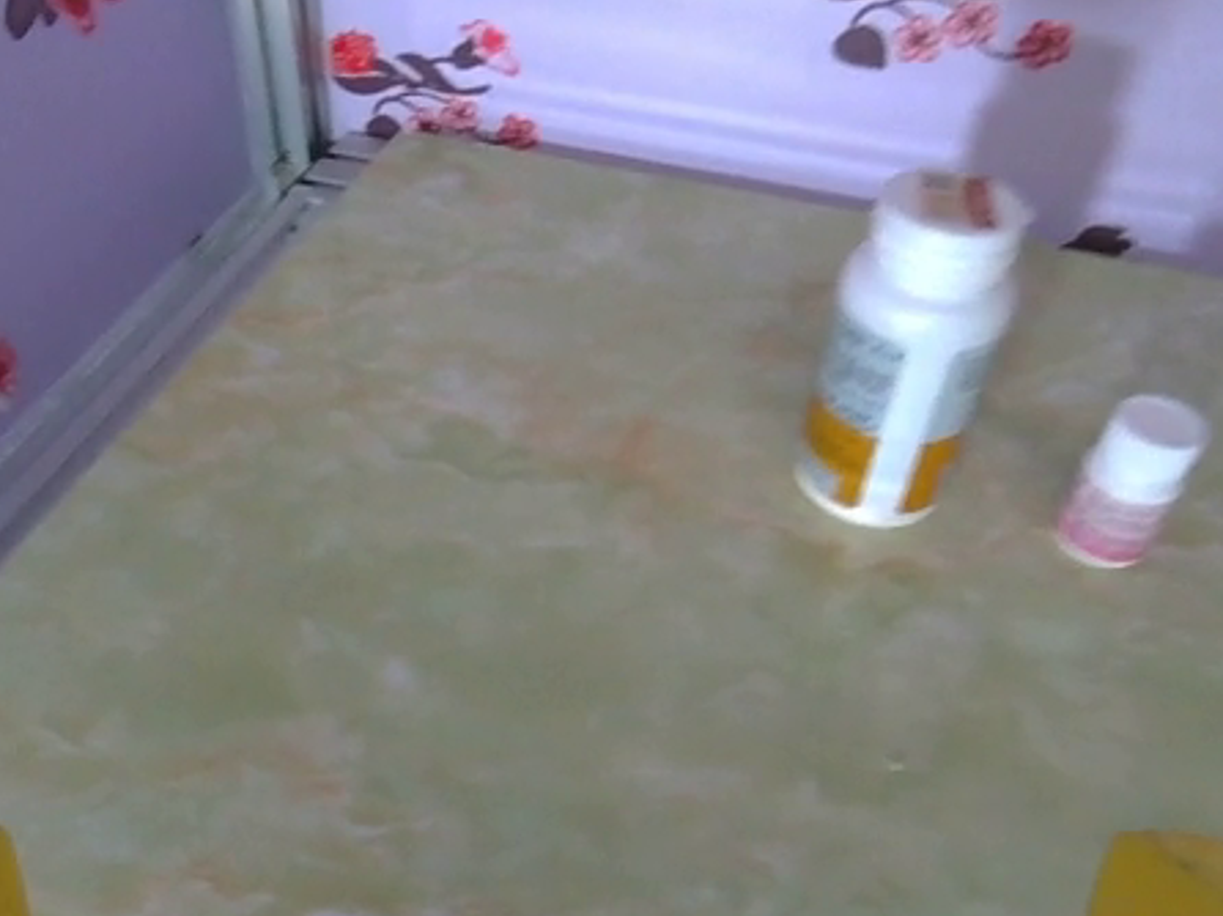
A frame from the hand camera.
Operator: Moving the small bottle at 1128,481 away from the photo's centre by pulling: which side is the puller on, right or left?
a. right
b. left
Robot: a.
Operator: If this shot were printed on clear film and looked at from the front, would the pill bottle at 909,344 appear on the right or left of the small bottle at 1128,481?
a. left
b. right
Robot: a.
